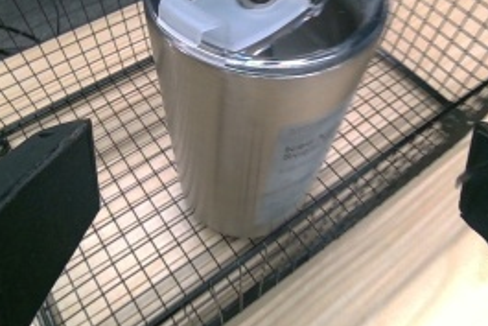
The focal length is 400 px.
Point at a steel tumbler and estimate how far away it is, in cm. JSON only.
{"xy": [264, 80], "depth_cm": 12.6}
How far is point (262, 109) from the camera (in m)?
0.138
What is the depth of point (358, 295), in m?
0.242
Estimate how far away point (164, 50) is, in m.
0.140
